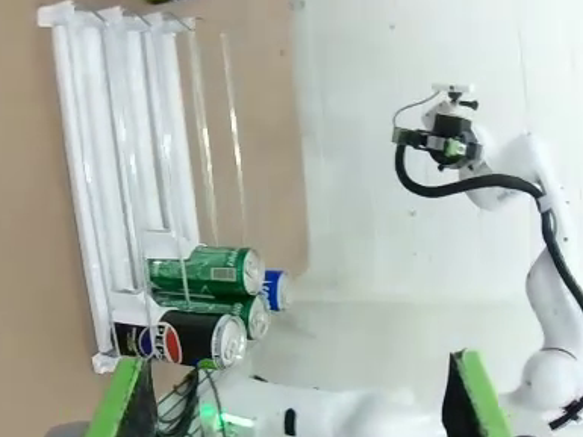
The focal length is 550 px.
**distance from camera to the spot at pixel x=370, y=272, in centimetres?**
207.9

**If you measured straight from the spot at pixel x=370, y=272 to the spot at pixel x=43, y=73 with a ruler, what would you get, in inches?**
68.2

